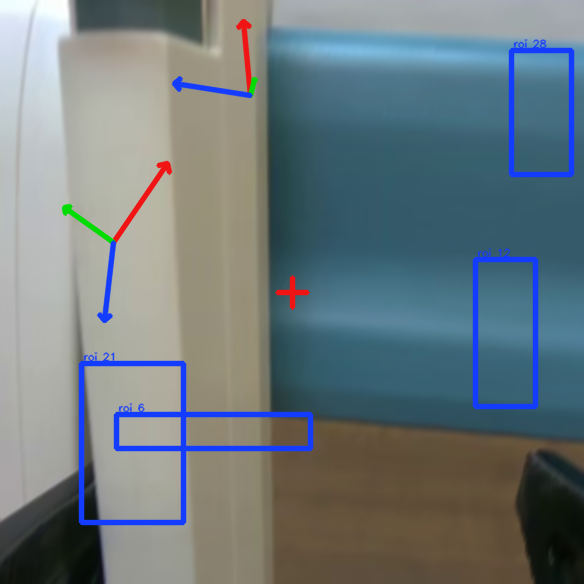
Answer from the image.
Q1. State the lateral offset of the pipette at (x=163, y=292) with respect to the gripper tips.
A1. 1.9 cm left

